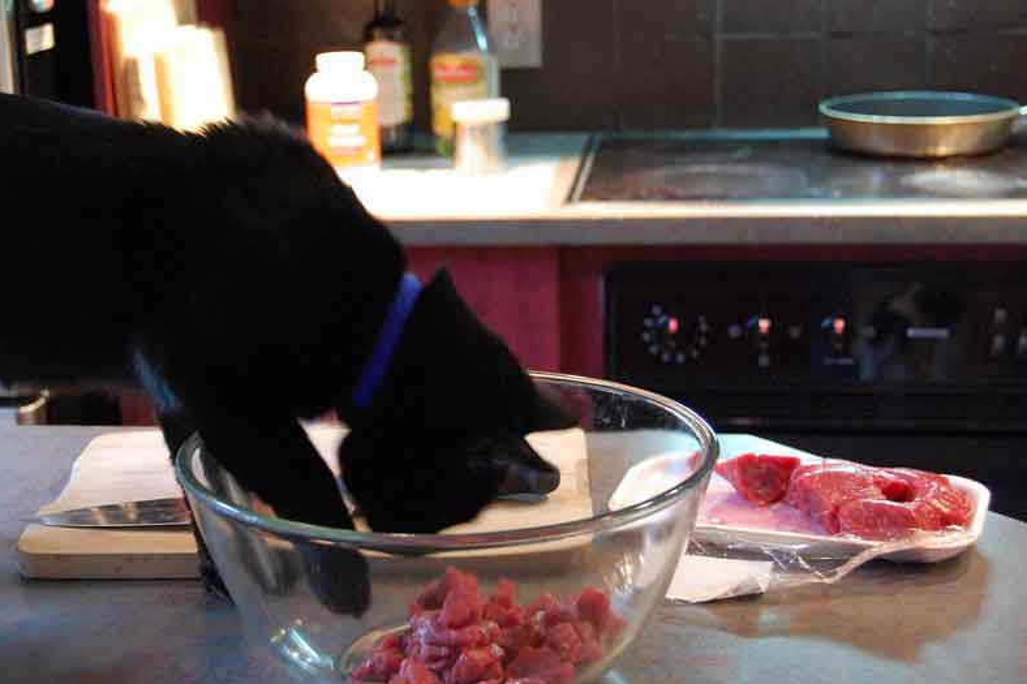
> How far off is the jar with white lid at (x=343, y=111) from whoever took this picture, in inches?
The depth is 90.2 in.
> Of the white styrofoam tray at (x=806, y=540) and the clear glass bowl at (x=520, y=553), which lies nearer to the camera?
That would be the clear glass bowl.
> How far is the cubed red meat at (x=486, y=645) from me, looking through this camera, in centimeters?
The camera is 116.5 cm from the cubed red meat at (x=486, y=645).
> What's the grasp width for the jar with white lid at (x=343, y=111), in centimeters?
Probably around 7.1 cm.
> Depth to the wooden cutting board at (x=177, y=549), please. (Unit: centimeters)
Looks like 133.5 cm.
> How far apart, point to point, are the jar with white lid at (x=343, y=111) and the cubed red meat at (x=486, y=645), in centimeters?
I get 119.5 cm.
